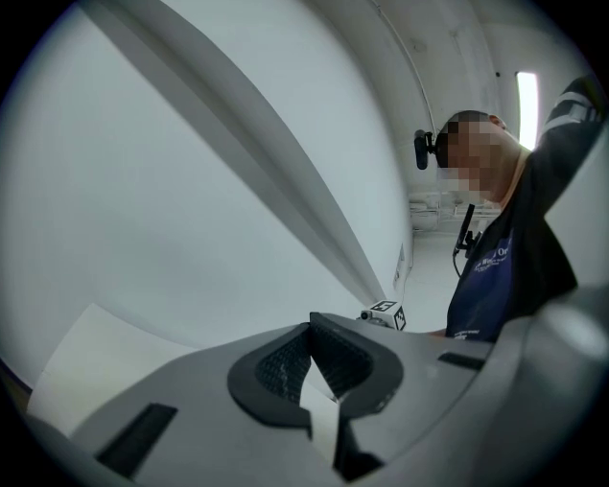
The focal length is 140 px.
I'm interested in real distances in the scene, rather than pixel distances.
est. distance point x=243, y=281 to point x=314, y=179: 0.483 meters
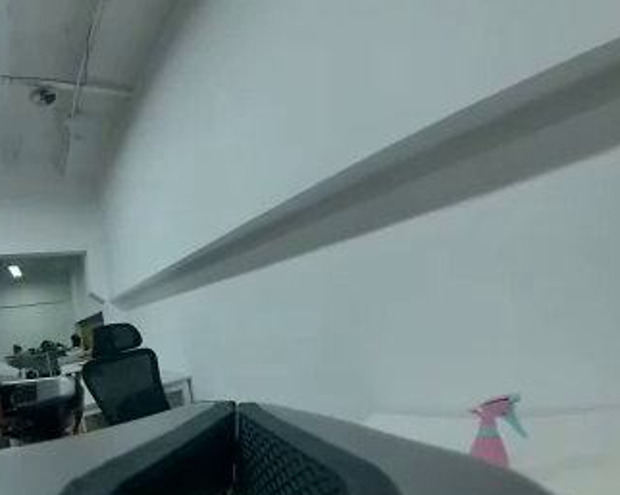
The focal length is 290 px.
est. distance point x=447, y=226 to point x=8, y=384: 1.002 meters
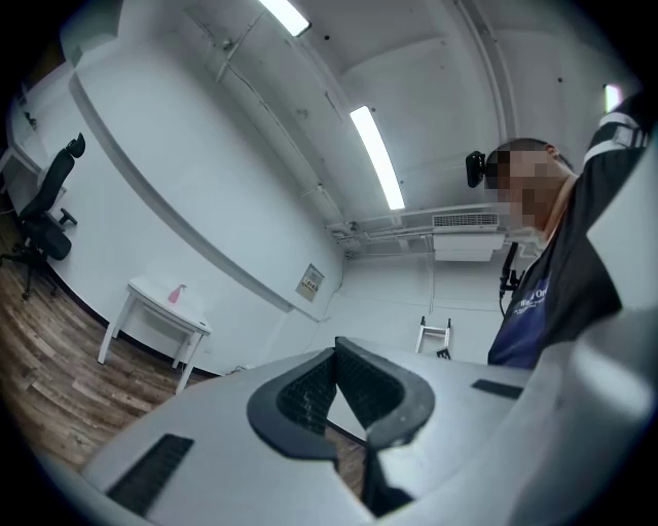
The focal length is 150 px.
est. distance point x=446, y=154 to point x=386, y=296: 2.504 meters
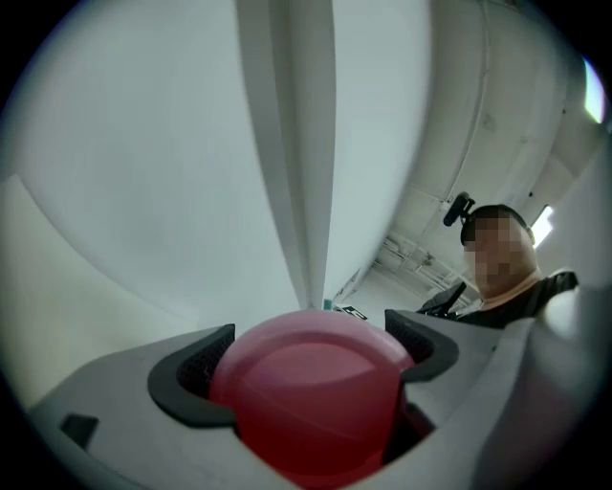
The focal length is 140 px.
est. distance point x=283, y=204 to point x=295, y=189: 0.083 meters
